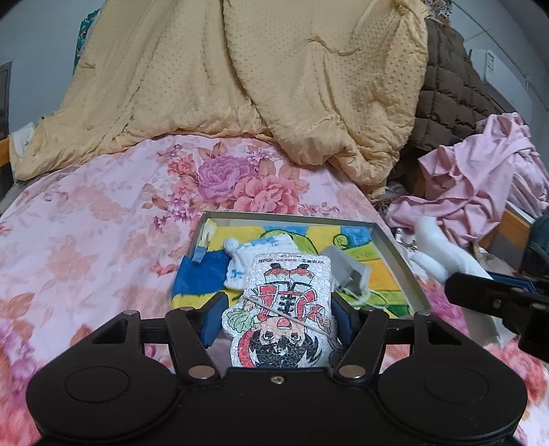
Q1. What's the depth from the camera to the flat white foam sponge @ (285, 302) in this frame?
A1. 136 millimetres.

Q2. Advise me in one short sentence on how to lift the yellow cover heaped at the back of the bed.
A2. Gather a good handful of the loose fabric and lift it slowly so it doesn't drag other things along.

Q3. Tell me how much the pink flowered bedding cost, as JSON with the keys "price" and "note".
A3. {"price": null, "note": "The price can't be told from the photo."}

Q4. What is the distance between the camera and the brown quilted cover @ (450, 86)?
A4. 528 millimetres.

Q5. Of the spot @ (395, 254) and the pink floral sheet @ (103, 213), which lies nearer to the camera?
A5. The pink floral sheet.

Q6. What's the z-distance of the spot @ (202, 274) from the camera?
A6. 370 millimetres.

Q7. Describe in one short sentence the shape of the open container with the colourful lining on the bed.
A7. It is roughly rectangular, with raised sides.

